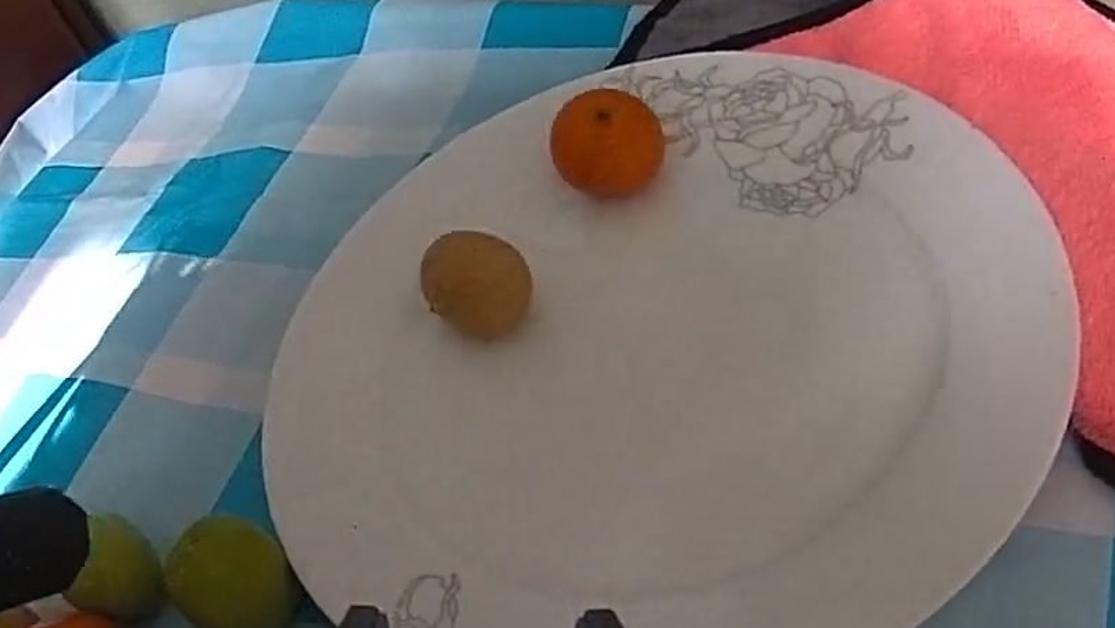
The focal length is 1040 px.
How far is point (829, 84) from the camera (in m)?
0.271
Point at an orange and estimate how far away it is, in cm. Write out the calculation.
Position in the image: (604, 142)
Edge pixels: (550, 143), (665, 143)
Span in pixels = 665 - 550 = 115 px
Actual span ≈ 3.2 cm
Depth = focal length * actual span / span in pixels = 1040 * 3.2 / 115 = 28.9 cm
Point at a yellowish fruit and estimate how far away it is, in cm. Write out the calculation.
Position in the image: (472, 274)
Edge pixels: (428, 249), (526, 314)
Span in pixels = sqrt((526 - 428)^2 + (314 - 249)^2) = 118 px
Actual span ≈ 3.1 cm
Depth = focal length * actual span / span in pixels = 1040 * 3.1 / 118 = 27.3 cm
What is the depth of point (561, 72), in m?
0.356
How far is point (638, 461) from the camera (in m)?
0.234
